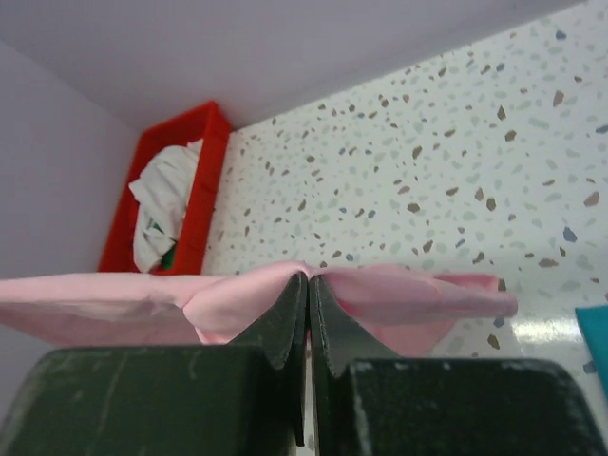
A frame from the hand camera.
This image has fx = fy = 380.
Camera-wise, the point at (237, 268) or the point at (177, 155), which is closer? point at (237, 268)
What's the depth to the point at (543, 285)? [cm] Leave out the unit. 45.6
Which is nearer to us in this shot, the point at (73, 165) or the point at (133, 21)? point at (133, 21)
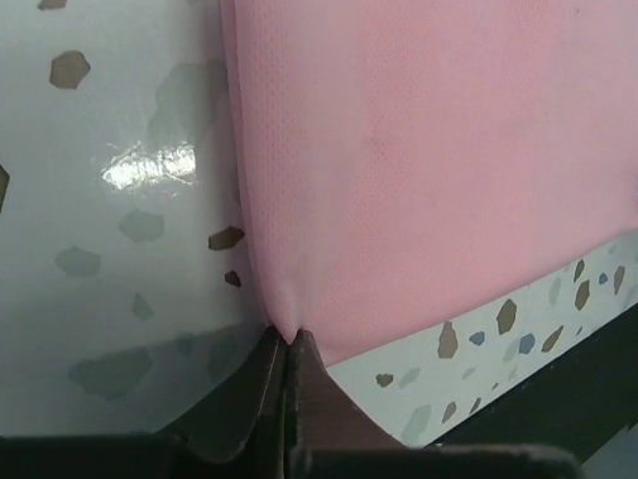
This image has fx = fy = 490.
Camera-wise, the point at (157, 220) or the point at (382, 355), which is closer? point at (157, 220)
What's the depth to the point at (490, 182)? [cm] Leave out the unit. 17.5
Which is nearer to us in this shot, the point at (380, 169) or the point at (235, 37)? point at (235, 37)
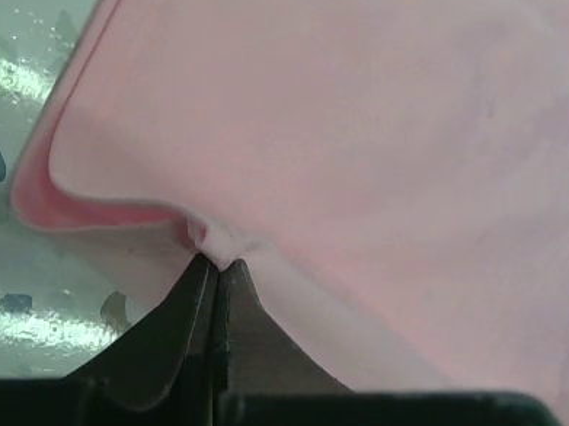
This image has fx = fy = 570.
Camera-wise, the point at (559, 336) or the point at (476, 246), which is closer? point at (476, 246)
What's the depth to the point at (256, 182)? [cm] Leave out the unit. 25.4
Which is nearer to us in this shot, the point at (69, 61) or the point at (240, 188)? point at (69, 61)
